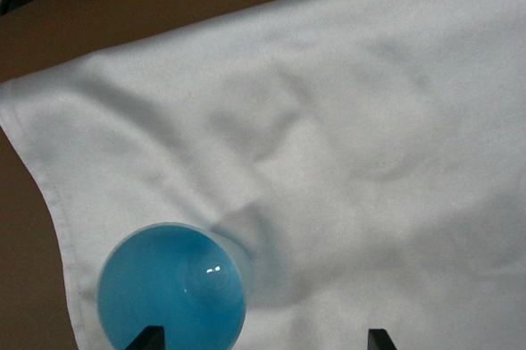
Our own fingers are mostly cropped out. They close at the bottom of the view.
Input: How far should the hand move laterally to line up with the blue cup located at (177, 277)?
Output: Left by 2.7 in.
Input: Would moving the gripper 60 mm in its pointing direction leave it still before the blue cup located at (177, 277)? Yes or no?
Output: Yes.
